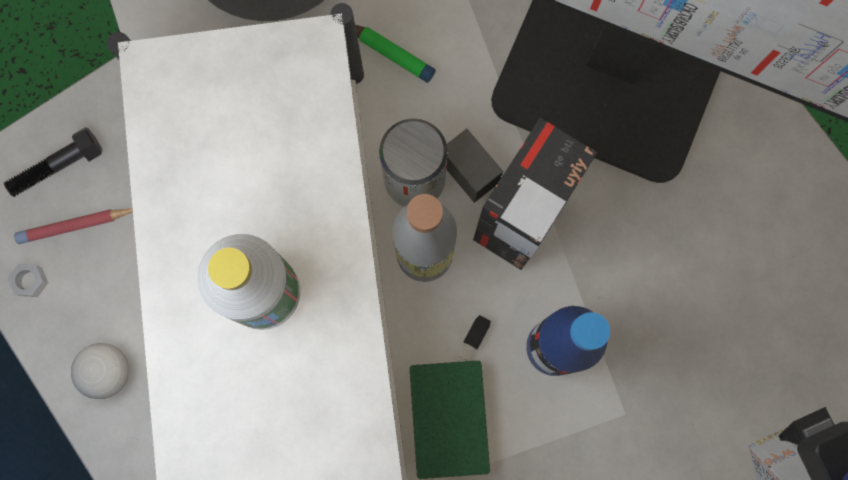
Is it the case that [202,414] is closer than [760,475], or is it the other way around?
[202,414]

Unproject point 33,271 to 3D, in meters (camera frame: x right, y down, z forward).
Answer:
(-0.408, 0.033, 1.023)

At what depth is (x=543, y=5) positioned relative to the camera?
3.538 ft

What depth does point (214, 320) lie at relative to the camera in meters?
0.859

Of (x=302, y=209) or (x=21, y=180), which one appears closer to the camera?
(x=302, y=209)

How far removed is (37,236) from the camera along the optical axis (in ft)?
3.395

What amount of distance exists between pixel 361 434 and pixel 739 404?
41.9 cm

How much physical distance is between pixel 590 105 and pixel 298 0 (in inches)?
13.38

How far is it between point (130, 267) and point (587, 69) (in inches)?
21.11

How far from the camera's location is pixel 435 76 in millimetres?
1075

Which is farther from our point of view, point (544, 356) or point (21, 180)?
point (21, 180)

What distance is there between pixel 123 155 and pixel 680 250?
609 mm

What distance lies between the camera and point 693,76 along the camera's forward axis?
41.91 inches

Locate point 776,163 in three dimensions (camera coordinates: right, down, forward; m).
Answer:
(0.382, -0.083, 1.059)

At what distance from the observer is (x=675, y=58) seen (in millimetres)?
1068

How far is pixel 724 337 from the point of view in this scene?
1.028m

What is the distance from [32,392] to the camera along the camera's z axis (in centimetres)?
160.5

